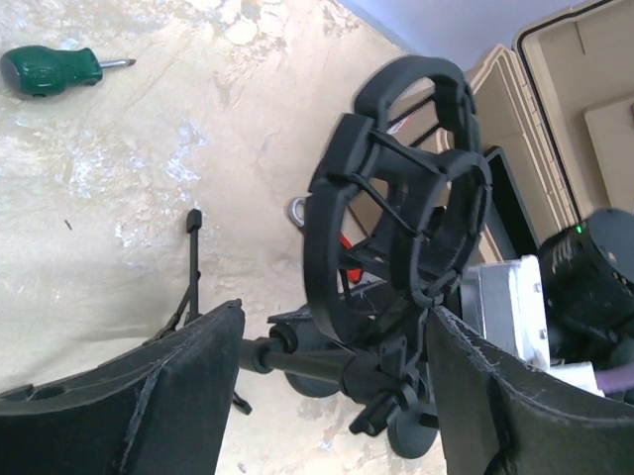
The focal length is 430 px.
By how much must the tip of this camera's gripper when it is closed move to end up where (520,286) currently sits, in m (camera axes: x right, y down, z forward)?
(0.077, -0.005, 0.019)

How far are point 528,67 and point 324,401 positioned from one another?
1.575ft

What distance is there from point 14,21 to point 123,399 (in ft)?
1.212

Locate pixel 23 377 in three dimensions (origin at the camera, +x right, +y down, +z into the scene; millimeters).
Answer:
(-205, 98, 316)

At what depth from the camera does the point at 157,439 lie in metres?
0.084

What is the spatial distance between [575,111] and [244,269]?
0.479m

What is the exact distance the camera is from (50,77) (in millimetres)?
316

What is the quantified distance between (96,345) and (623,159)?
0.645 meters

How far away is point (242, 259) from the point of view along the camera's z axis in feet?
1.435

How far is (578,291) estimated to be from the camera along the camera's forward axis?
0.220 m

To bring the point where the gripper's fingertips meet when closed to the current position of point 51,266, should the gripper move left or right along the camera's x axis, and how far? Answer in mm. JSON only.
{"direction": "left", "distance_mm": 202}

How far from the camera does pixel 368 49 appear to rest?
1.961ft

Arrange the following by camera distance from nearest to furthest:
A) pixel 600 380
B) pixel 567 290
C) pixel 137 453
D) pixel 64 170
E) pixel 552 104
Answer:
pixel 137 453
pixel 600 380
pixel 567 290
pixel 64 170
pixel 552 104

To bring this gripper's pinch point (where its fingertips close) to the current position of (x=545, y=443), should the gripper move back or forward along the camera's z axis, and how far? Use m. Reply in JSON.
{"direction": "back", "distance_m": 0.093}

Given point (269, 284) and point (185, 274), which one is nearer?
point (185, 274)

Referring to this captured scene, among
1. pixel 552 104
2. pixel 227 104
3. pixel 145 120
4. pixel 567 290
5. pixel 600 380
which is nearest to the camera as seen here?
pixel 600 380

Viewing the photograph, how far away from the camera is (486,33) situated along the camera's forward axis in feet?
2.064

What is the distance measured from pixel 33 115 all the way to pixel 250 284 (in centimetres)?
22.5

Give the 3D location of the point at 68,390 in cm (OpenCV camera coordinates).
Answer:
(-4.2, 2.6, 7.6)

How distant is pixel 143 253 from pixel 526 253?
0.557 m

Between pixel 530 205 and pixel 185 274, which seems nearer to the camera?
pixel 185 274

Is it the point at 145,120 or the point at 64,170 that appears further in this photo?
the point at 145,120

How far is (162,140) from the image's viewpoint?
1.297 feet

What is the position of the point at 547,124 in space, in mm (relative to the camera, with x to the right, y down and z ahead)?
(314, -155, 552)

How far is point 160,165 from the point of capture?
0.392m

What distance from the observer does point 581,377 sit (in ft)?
0.515

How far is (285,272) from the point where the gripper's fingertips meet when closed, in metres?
0.325
